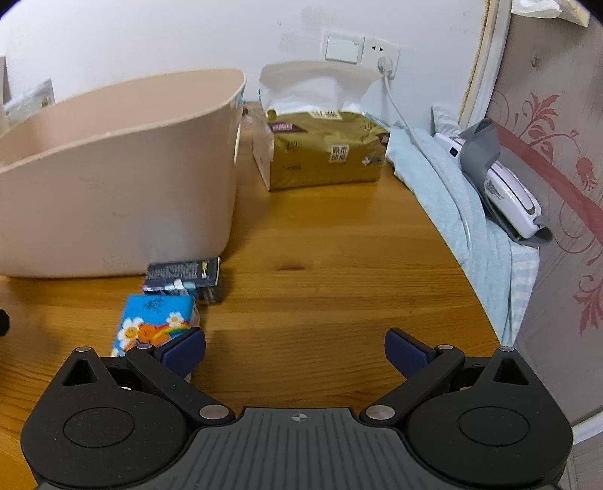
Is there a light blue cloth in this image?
yes

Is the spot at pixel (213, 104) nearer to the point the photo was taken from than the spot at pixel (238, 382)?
no

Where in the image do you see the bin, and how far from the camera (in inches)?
(112, 181), 4.7 inches

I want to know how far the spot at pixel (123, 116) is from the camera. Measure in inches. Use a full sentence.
The spot at pixel (123, 116) has a depth from the camera of 9.7 inches.

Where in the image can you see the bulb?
No bulb in view, so I can't say.

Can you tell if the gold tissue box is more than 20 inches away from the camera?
no

